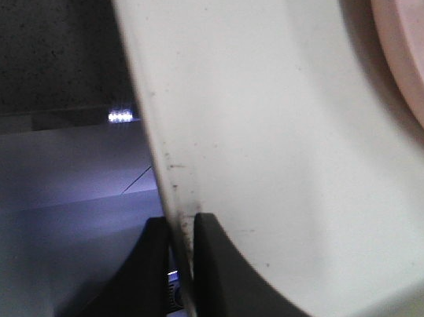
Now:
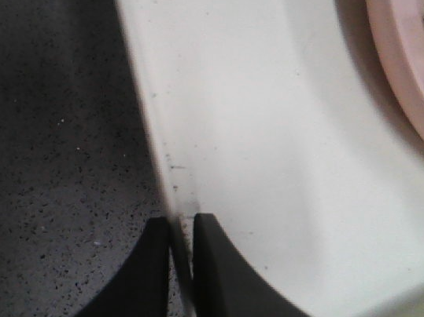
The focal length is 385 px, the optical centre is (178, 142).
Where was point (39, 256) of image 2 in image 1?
[19, 24]
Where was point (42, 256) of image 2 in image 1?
[22, 24]
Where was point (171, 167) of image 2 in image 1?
moved
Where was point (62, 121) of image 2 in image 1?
out of view
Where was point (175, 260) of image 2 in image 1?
on the gripper
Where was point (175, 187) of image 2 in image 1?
moved
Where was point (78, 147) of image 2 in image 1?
out of view
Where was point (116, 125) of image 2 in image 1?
out of view
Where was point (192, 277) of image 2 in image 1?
on the gripper
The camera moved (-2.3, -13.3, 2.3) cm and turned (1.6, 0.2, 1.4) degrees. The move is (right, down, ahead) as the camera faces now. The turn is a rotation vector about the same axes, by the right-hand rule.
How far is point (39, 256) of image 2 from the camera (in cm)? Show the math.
Match in image 1: (19, 24)
Lens distortion: small
Without the rotation = (19, 24) rotated by (-1.6, -0.2, -1.4) degrees = (16, 39)
Disparity in y = 39 - 256 = -217 px
Pixels from centre = 39 - 142 = -103 px
Depth = (focal length * move down - pixels from centre * move ahead) / disparity = (385 * (-13.3) - (-103) * 2.3) / (-217) = (-5120.5 - (-236.9)) / (-217) = -4883.6 / (-217) = 22.5 cm
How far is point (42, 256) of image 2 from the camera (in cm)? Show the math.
Match in image 1: (22, 24)
Lens distortion: small
Without the rotation = (22, 24) rotated by (-1.6, -0.2, -1.4) degrees = (19, 39)
Disparity in y = 39 - 256 = -217 px
Pixels from centre = 39 - 142 = -103 px
Depth = (focal length * move down - pixels from centre * move ahead) / disparity = (385 * (-13.3) - (-103) * 2.3) / (-217) = (-5120.5 - (-236.9)) / (-217) = -4883.6 / (-217) = 22.5 cm
